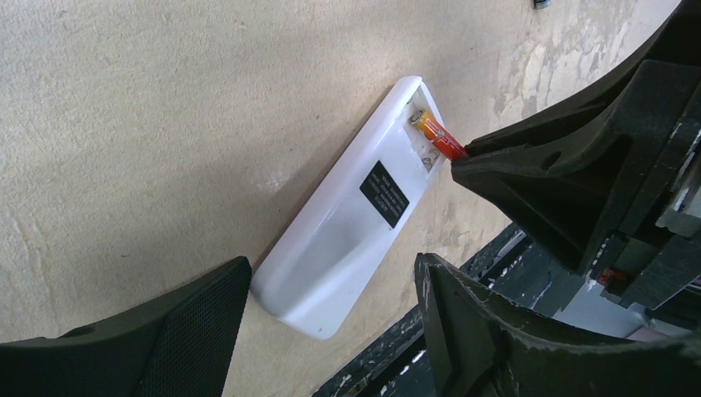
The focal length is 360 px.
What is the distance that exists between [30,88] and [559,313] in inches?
18.51

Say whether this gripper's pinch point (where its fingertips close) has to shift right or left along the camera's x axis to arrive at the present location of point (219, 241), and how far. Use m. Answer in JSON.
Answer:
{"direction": "left", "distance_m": 0.048}

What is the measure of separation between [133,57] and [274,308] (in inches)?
4.08

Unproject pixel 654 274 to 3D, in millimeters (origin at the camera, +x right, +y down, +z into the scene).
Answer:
(93, 23, 110)

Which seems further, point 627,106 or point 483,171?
point 483,171

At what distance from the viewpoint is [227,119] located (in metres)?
0.14

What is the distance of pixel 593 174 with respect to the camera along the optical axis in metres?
0.11

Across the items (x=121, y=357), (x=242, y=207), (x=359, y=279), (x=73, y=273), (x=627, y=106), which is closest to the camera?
(x=121, y=357)

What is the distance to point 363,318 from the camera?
0.21 metres

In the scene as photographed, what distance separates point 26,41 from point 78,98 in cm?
1.8

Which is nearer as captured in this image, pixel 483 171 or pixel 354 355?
pixel 483 171

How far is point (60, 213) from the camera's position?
0.11 meters

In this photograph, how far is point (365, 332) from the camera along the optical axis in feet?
0.70

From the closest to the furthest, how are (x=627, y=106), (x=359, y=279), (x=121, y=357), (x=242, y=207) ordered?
(x=121, y=357), (x=627, y=106), (x=242, y=207), (x=359, y=279)

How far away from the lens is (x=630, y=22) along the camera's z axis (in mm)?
378

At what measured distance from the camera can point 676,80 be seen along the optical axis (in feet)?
0.27

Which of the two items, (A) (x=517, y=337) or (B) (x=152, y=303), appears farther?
(B) (x=152, y=303)

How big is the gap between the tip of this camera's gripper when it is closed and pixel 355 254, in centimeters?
2.2

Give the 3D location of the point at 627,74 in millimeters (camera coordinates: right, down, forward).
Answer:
(87, -41, 113)

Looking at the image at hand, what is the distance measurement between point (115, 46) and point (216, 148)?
0.04 metres

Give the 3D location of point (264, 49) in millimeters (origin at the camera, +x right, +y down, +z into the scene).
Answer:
(-37, -61, 141)

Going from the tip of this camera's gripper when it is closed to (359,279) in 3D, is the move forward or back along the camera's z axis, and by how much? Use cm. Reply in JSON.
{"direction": "forward", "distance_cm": 2.6}

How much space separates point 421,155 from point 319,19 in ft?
0.27

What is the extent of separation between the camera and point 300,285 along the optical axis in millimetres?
151

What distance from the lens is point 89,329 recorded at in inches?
2.95

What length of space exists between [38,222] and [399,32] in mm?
170

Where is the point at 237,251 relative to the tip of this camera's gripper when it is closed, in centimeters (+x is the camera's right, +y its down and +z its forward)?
(-4.3, -0.3, 0.4)
